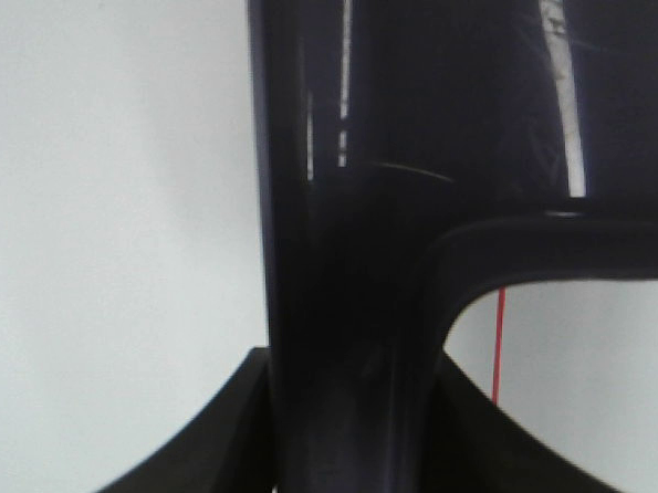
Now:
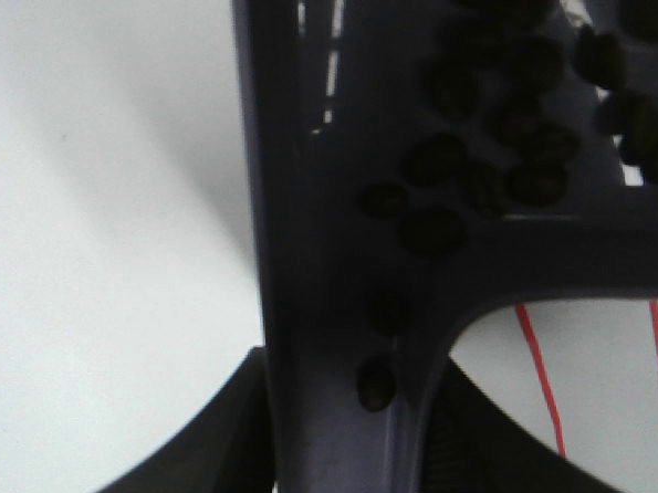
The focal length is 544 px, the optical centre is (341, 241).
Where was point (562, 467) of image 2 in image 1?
on the gripper
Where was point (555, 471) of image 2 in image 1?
on the gripper
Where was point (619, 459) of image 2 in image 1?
hidden
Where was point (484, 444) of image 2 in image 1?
on the gripper
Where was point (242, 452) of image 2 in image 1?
on the gripper
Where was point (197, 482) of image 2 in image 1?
on the gripper
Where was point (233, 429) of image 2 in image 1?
on the gripper
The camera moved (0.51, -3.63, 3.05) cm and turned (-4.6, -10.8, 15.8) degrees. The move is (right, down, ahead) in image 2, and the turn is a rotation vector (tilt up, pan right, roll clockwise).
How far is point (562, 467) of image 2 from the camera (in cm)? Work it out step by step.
In image 1: it moves with the camera, so can't triangulate
Depth ~ 7.3 cm
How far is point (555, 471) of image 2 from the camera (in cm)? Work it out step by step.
In image 1: it moves with the camera, so can't triangulate
Depth ~ 7.2 cm
